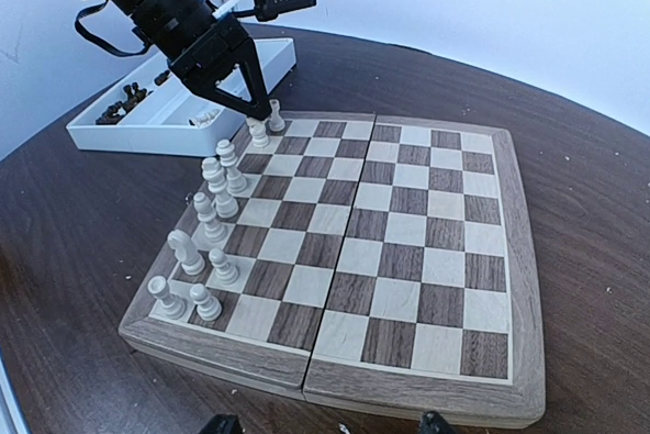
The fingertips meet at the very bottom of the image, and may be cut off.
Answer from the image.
To bring the tool in line with the chessboard at (384, 296), nudge it right.
To bring the tool in line with the white tray at (155, 129), nudge it left.
The remaining forward travel before the fingers are even with the white tray at (155, 129) is 13.6 in.
The axial distance from the jaws to the chessboard at (384, 296) is 5.4 in.
